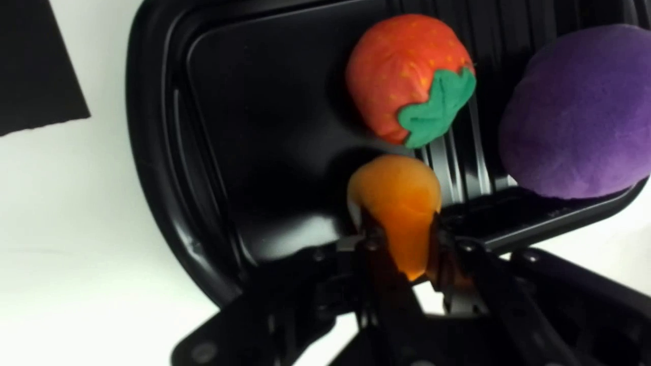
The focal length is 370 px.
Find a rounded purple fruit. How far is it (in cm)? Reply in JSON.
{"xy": [585, 112], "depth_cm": 15.1}
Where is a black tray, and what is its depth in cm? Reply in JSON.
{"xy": [270, 97], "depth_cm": 17.7}
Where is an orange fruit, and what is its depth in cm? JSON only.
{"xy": [396, 178], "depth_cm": 15.6}
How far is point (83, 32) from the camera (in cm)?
15.8
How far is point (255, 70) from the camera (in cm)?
17.4
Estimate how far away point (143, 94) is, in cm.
14.2
